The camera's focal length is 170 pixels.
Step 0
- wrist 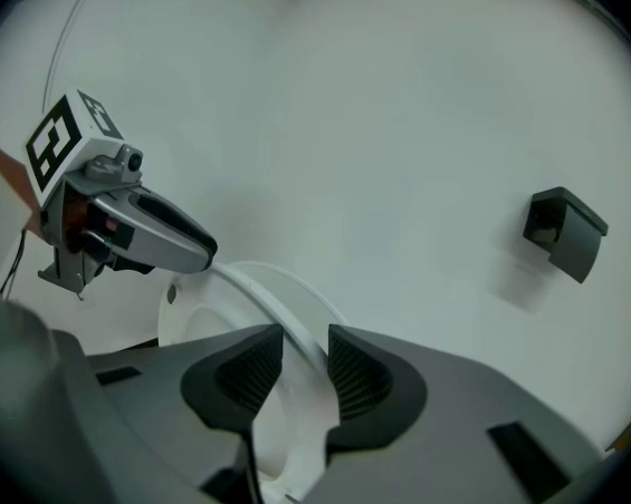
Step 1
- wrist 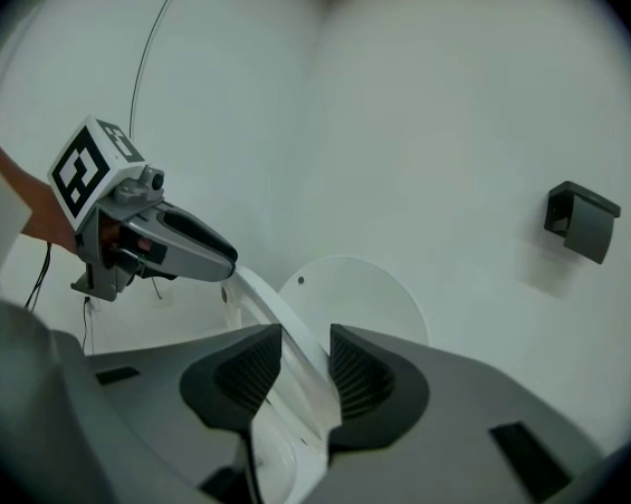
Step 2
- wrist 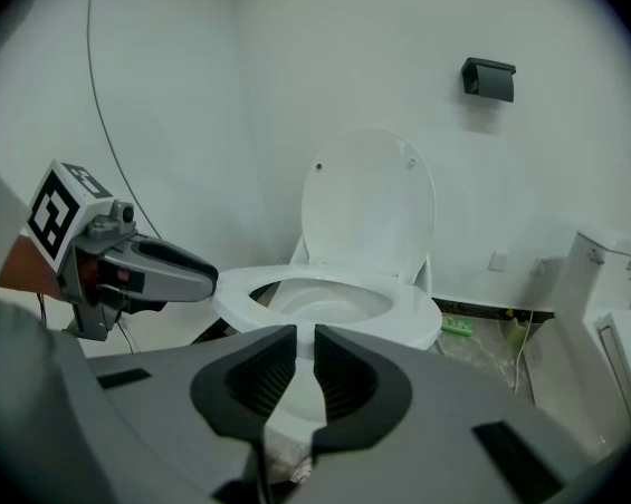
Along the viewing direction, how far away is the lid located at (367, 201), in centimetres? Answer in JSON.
{"answer_cm": 43}
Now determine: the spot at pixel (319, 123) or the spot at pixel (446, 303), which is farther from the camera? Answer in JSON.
{"answer": "spot at pixel (446, 303)"}
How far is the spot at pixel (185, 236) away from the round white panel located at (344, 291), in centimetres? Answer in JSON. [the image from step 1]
{"answer_cm": 26}
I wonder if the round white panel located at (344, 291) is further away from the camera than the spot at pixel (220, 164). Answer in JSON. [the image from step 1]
{"answer": false}
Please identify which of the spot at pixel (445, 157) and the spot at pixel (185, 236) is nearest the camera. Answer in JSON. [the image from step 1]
{"answer": "spot at pixel (185, 236)"}
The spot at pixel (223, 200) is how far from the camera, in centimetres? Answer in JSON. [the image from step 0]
{"answer_cm": 62}
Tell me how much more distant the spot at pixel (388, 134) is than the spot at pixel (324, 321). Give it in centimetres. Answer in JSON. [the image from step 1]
{"answer_cm": 15}
